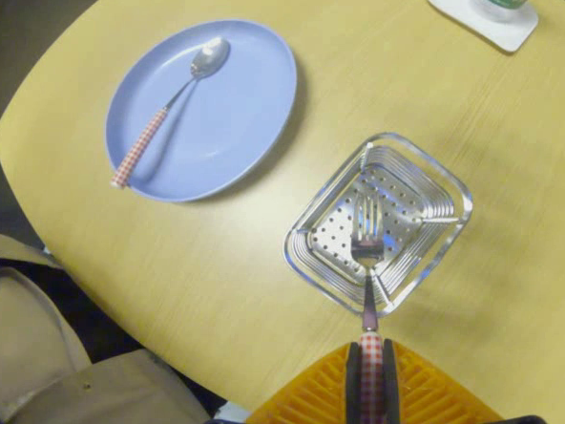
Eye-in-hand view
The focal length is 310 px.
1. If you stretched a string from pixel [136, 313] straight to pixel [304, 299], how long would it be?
About 20.6 centimetres apart.
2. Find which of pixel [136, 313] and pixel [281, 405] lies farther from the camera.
Looks like pixel [136, 313].
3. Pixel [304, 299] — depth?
Around 26.8 centimetres.
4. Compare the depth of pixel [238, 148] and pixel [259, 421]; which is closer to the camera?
Pixel [259, 421] is the nearer one.
